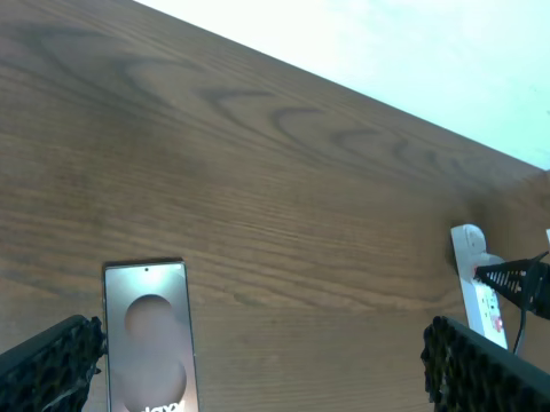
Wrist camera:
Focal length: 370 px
To bring the tool in line with the phone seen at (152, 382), nudge it left.
Projected onto the approach axis, the distance from the fingertips to the phone comes to fifteen centimetres.
